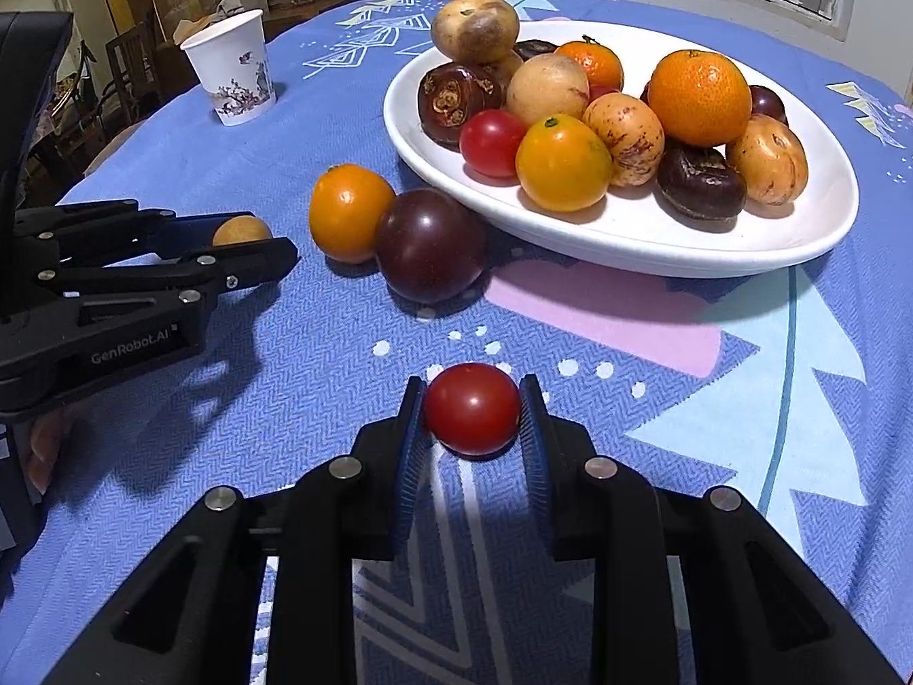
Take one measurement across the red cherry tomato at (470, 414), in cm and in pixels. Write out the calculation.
True size: about 2.7 cm
Opposite edges: (463, 458), (479, 362)
Size in the image = sqrt((479 - 463)^2 + (458 - 362)^2) = 97 px
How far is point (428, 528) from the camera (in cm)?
10.5
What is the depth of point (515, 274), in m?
0.162
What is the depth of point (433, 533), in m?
0.104
